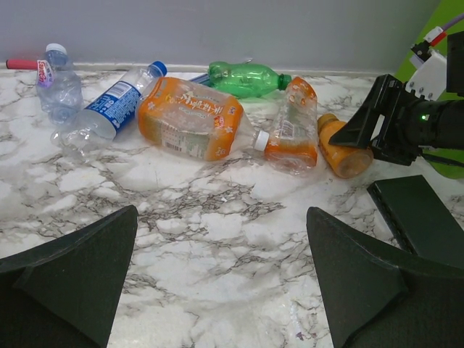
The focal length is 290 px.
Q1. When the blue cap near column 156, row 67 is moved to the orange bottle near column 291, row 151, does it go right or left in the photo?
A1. right

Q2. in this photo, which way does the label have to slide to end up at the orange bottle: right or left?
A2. right

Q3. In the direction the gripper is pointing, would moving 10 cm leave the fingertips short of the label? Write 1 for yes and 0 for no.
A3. 1

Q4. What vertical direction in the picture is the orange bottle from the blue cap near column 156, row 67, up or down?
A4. down

